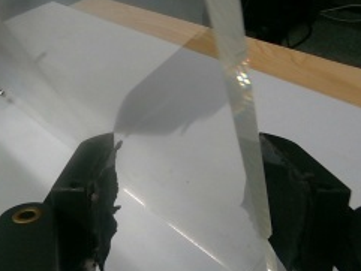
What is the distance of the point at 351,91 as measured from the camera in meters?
0.331

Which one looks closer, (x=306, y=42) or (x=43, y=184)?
(x=43, y=184)

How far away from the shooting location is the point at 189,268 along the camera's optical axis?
19.0 cm

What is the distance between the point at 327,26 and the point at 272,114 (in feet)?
5.588

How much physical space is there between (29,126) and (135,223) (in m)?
0.165

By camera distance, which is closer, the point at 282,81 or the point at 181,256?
the point at 181,256

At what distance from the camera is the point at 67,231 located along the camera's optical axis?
0.230 ft

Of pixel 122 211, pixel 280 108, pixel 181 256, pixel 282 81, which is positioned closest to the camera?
pixel 181 256

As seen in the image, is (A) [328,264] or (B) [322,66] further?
(B) [322,66]

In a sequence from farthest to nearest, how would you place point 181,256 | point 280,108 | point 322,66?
1. point 322,66
2. point 280,108
3. point 181,256

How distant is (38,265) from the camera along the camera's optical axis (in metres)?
0.052

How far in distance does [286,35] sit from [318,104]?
1585 millimetres

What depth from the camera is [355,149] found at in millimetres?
249

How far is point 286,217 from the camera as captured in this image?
3.17 inches

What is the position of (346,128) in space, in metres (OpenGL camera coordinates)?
(0.129, 0.006, -0.265)

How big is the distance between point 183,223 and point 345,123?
0.511 feet

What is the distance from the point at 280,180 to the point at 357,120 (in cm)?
22.0

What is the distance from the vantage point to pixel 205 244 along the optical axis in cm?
20.0

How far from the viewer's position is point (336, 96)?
0.328 m

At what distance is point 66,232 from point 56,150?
0.225 metres

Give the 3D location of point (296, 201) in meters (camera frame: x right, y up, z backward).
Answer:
(0.026, -0.015, -0.077)

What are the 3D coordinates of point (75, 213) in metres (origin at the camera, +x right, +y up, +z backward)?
(-0.023, -0.017, -0.069)

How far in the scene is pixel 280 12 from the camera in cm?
167.9
